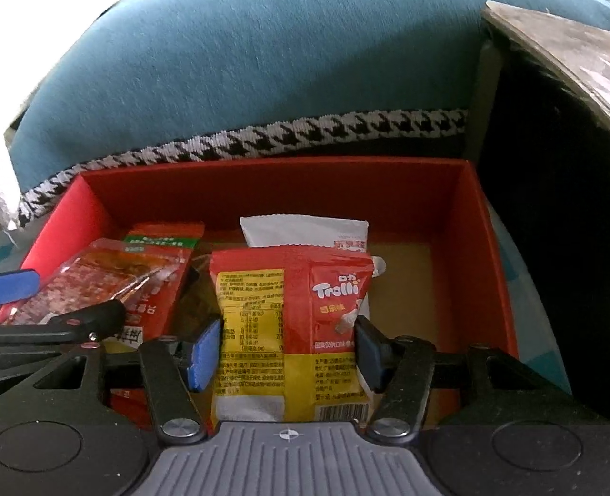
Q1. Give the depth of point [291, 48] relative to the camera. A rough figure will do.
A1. Estimated at 8 inches.

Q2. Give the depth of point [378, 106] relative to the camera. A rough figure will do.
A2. Estimated at 9 inches.

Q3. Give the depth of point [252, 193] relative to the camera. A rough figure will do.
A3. Estimated at 9 inches.

